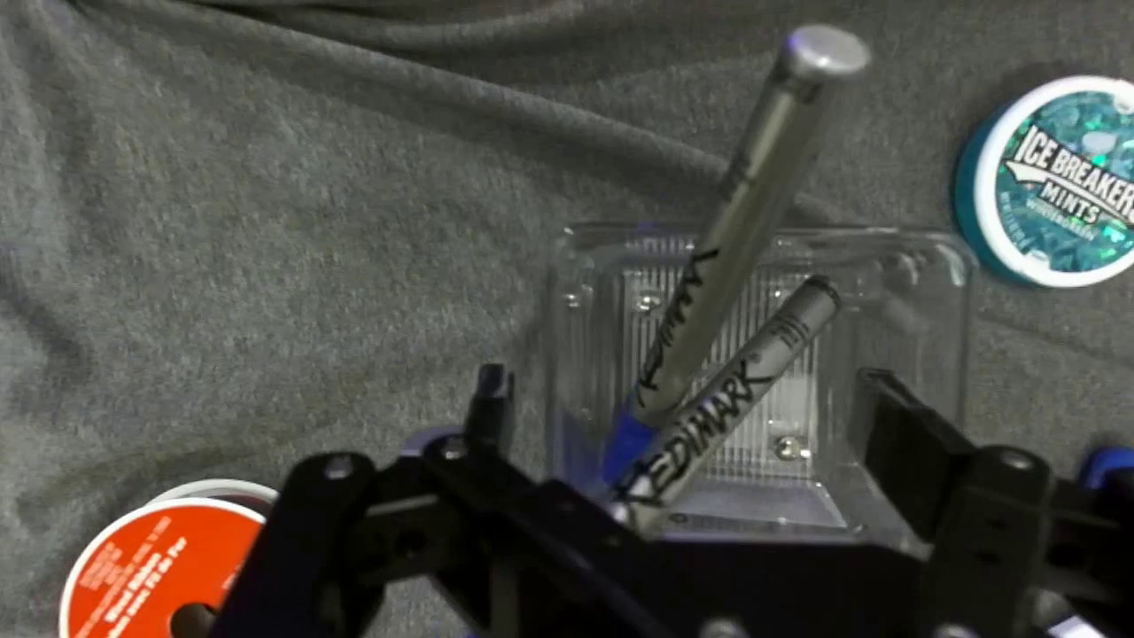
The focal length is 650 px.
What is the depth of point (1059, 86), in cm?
24.2
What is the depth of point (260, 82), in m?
0.243
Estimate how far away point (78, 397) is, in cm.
25.4
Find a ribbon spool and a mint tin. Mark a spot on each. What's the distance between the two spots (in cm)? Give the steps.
Ribbon spool: pixel (151, 568), depth ≈ 24.9 cm
Mint tin: pixel (1063, 181), depth ≈ 24.5 cm
Difference in the image plane ≈ 37.6 cm
Depth difference = 24.9 − 24.5 = 0.4 cm
Straight-line distance = √(difference in the image plane² + depth difference²) = √(37.6² + 0.4²) = 37.6 cm
